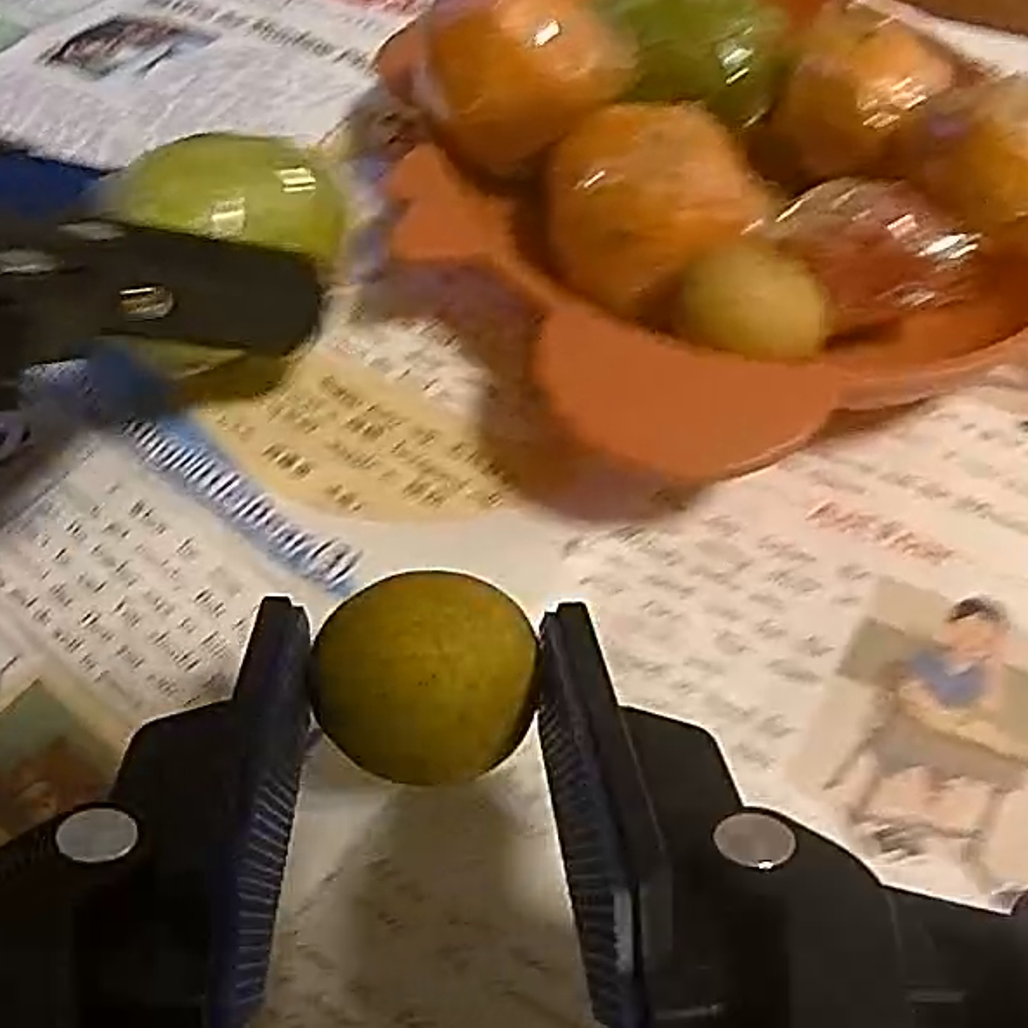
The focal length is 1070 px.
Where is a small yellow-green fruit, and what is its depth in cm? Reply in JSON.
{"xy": [418, 673], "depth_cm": 11.1}
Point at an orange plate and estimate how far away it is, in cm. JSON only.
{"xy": [670, 408], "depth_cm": 15.7}
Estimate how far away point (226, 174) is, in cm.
18.4
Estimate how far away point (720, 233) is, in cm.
18.6
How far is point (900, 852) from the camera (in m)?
0.128
